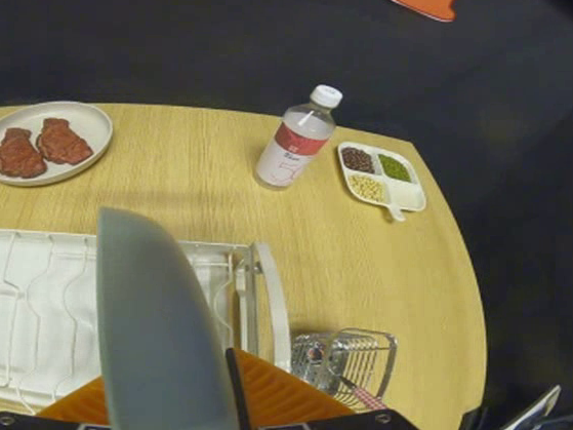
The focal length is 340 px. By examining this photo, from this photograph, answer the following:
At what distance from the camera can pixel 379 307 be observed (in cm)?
42.8

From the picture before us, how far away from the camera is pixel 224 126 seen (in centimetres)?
49.6

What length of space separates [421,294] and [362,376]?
178mm

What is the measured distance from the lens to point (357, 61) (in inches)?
21.15

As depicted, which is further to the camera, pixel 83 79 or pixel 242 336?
pixel 83 79

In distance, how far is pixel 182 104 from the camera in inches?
20.99

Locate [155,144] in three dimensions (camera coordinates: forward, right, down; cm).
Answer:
(43.0, -17.6, -11.6)

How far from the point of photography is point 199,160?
1.451 feet

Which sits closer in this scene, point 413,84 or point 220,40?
point 220,40

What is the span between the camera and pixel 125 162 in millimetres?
396

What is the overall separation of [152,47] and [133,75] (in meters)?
0.064

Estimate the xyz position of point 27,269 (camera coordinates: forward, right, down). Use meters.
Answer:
(0.266, -0.263, 0.062)

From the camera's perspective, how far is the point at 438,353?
0.424 metres

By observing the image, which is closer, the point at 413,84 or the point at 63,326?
the point at 63,326

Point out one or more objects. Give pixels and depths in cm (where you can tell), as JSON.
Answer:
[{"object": "wire basket", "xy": [348, 360]}, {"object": "plate", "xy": [158, 350]}, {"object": "bottle", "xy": [296, 140], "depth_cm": 37.7}]

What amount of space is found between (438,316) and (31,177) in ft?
2.007

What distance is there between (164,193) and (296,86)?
335 mm

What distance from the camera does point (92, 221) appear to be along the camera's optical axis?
0.337 meters
